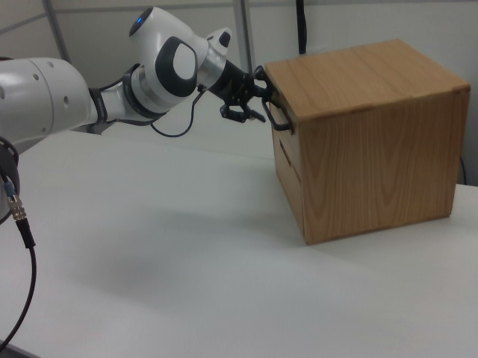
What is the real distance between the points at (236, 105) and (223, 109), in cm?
3.0
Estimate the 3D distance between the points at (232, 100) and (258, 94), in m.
0.058
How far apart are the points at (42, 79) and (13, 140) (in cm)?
8.9
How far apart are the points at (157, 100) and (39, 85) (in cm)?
24.7
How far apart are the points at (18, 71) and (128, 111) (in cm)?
27.5
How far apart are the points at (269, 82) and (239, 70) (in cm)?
7.3
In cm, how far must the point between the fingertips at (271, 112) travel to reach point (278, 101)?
3.6
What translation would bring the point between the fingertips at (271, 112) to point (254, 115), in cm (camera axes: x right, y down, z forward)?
-4.0, 0.8, -1.8
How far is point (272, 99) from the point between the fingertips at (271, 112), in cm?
4.5
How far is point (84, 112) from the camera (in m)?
0.659
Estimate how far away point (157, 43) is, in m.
0.798
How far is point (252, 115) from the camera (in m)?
1.015
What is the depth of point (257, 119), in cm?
102.7
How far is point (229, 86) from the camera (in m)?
0.923
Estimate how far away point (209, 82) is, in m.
0.898
